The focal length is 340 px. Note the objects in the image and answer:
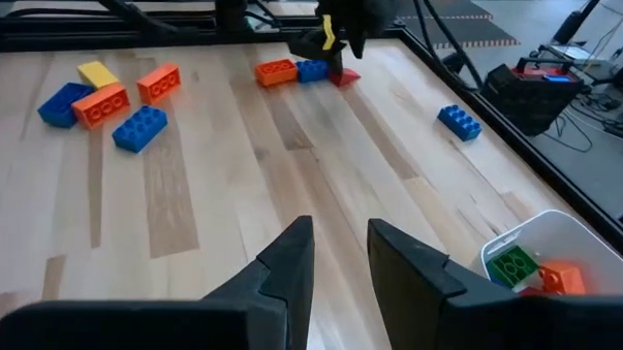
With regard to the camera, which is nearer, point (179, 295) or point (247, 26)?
point (179, 295)

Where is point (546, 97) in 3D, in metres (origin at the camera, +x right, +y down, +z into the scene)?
(1.295, -0.428, 1.838)

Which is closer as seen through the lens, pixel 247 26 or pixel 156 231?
pixel 156 231

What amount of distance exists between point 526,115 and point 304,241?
223.4cm

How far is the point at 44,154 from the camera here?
0.389 m

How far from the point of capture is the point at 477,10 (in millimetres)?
3350

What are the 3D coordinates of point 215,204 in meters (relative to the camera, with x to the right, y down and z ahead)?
(-0.108, 0.034, 0.379)

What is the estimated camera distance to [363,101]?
1.839 ft

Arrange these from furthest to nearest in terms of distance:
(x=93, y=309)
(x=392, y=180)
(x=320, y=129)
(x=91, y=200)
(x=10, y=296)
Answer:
(x=320, y=129), (x=392, y=180), (x=91, y=200), (x=10, y=296), (x=93, y=309)

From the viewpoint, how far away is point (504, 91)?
175.6 centimetres

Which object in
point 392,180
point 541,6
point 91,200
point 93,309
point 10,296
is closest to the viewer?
point 93,309

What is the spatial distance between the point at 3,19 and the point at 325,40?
0.514 meters

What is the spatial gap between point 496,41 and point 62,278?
3417 mm

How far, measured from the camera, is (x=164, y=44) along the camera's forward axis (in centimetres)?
58.0

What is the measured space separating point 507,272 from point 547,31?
387.3cm

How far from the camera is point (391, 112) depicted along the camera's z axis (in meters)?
0.552

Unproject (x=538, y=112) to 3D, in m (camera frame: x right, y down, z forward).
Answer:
(1.303, -0.362, 1.911)

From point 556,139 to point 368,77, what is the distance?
6.668ft

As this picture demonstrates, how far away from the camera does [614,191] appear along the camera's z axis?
71.35 inches

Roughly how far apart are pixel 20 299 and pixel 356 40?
49.7cm

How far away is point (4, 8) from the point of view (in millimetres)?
555

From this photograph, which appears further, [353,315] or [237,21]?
[237,21]

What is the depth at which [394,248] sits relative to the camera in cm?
8.1
